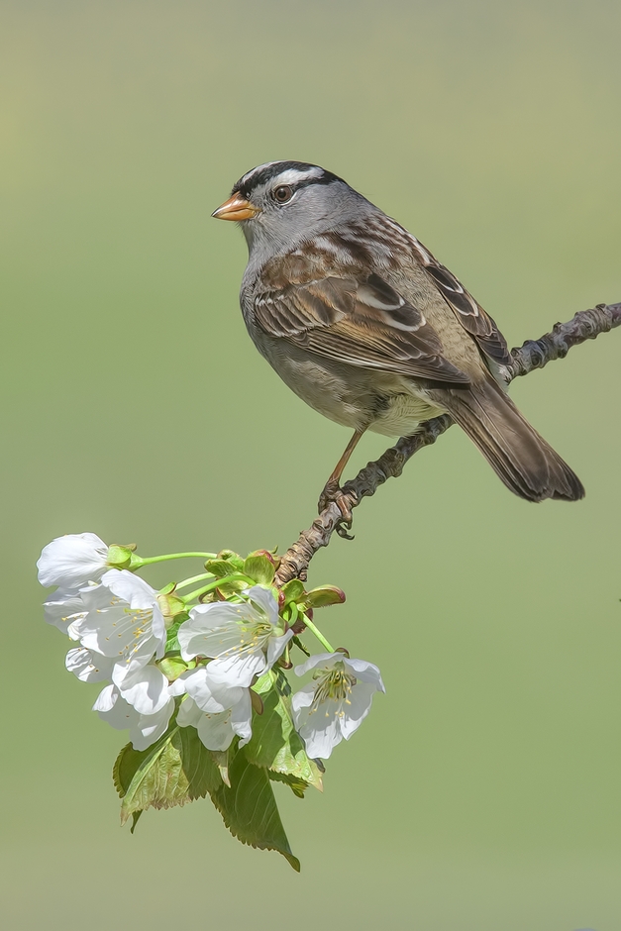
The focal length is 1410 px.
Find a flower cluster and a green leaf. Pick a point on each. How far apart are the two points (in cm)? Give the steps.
Flower cluster: pixel (206, 678), depth ≈ 44.2 cm
Green leaf: pixel (253, 809), depth ≈ 45.2 cm
Offset across the image ≈ 4.6 cm
Depth offset = 45.2 − 44.2 = 1.0 cm
Distance = √(offset across the image² + depth offset²) = √(4.6² + 1.0²) = 4.7 cm
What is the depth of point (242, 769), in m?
0.459
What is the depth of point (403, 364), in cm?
63.9
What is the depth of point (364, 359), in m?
0.651
